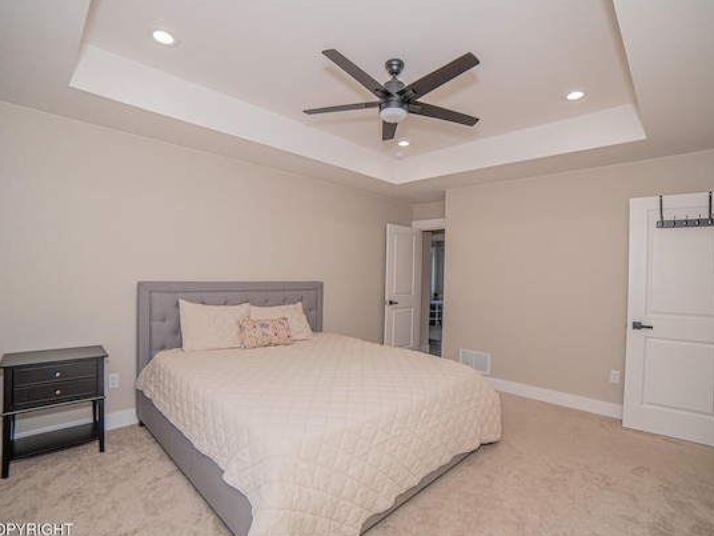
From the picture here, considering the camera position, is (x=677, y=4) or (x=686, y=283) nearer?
(x=677, y=4)

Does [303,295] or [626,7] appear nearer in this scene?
[626,7]

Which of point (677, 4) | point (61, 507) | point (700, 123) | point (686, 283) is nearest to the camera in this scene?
point (677, 4)

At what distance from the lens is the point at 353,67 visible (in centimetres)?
192

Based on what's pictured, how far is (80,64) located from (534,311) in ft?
14.6

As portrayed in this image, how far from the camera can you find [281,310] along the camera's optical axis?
151 inches

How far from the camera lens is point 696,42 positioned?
1.81 meters

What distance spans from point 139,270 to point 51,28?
6.00 ft

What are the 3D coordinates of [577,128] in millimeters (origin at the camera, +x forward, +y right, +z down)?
(3308, 1903, -1202)

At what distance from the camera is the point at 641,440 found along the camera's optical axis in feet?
10.3

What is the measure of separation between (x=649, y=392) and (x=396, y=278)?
2996 mm

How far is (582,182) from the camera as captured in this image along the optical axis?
3894 mm

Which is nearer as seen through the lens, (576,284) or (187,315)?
(187,315)

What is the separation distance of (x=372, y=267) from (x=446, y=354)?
1508 millimetres

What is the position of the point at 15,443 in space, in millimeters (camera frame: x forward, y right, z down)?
(2561, -2307, 1183)

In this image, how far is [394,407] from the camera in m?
2.09

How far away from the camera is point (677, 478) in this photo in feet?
8.40

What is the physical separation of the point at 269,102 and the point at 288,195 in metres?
1.26

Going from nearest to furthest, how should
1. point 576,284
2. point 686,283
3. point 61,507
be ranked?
point 61,507, point 686,283, point 576,284

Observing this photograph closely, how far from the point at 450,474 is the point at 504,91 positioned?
2.73m

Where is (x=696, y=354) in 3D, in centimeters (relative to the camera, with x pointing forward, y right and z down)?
(316, 280, 71)

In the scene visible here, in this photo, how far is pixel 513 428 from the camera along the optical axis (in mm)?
3302

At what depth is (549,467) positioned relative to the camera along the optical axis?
265 centimetres
